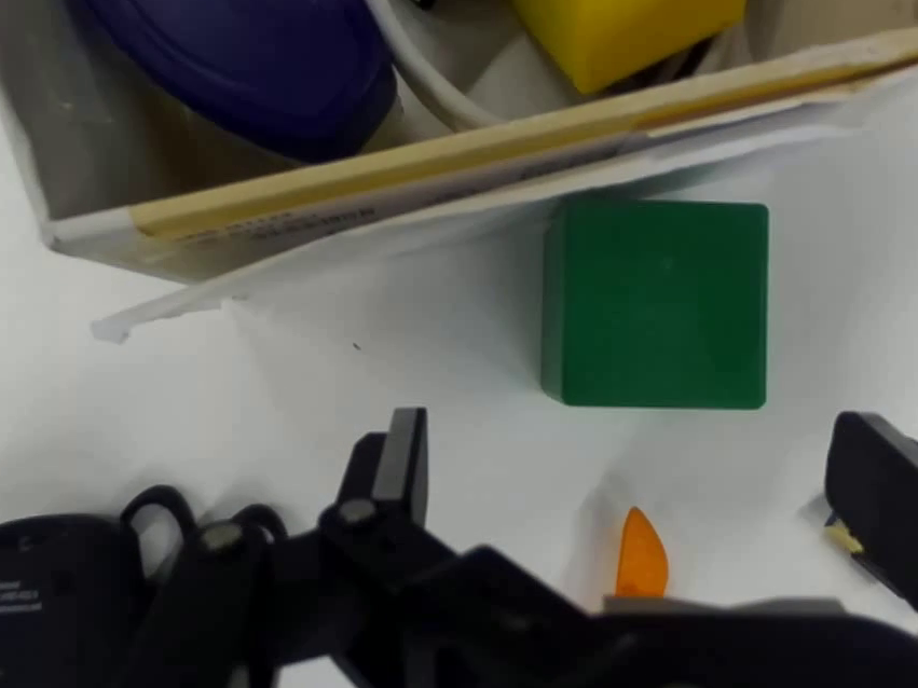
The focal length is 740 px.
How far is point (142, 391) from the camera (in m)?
0.22
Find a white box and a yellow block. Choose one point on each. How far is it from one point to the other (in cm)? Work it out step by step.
White box: pixel (491, 162), depth ≈ 13.2 cm
Yellow block: pixel (631, 13), depth ≈ 18.2 cm
Offset across the image ≈ 6.0 cm
Depth offset = 18.2 - 13.2 = 5.0 cm
Distance = √(offset across the image² + depth offset²) = √(6.0² + 5.0²) = 7.8 cm
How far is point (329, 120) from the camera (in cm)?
16.0
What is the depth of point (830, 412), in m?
0.23
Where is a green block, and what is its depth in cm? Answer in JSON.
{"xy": [663, 303], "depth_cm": 17.4}
